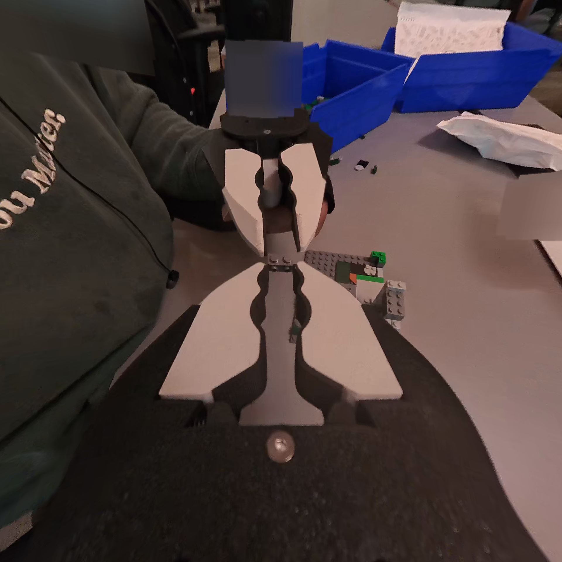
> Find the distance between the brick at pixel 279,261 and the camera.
0.142 metres
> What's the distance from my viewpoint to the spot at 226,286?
0.106 metres
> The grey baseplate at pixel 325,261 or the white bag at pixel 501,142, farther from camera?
the white bag
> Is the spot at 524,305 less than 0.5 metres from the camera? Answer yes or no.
yes
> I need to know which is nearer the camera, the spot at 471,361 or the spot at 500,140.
the spot at 471,361
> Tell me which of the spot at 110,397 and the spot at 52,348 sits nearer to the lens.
the spot at 110,397
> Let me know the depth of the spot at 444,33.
0.552 metres
